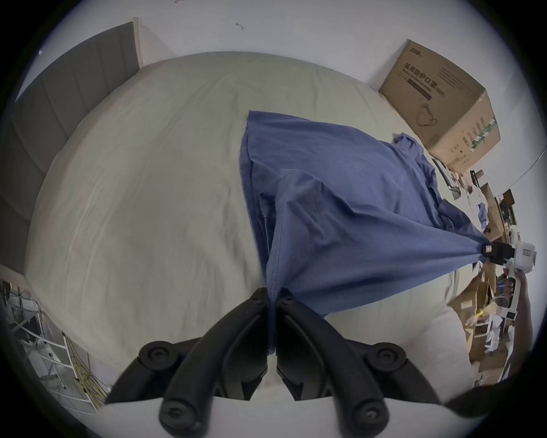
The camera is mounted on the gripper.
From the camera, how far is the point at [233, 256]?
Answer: Maybe 18 cm.
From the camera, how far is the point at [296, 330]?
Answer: Maybe 7 cm.
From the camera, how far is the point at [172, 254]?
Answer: Maybe 16 cm.
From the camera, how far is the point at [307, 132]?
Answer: Maybe 26 cm.
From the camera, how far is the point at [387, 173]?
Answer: Maybe 26 cm.
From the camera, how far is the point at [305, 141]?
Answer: Maybe 25 cm.
